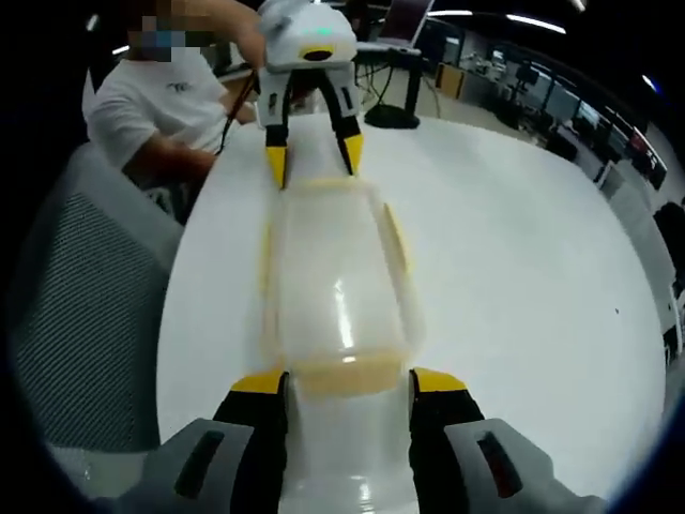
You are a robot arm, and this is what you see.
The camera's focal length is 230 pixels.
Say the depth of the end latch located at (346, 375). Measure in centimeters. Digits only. 13.8
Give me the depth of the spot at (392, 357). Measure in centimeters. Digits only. 14.5
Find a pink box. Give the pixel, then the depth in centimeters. Pink box not visible.
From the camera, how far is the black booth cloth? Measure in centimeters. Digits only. Black booth cloth not visible.
